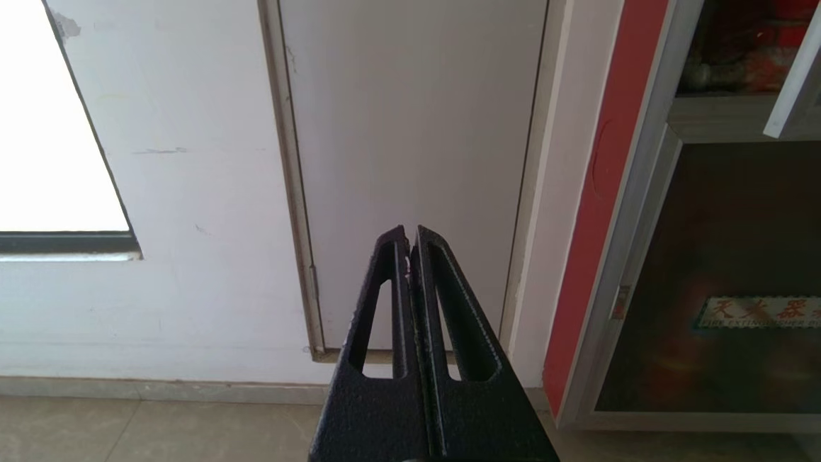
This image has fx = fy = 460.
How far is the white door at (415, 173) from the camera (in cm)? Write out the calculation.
True size ≈ 50.5 cm
Endpoints: (301, 173), (521, 173)
Size in the image = 521 − 301 = 220 px
Distance = focal length × true size / size in the image = 460 × 50.5 / 220 = 105.6 cm
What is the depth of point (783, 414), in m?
1.080
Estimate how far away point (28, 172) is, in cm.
121.1
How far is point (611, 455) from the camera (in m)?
1.259
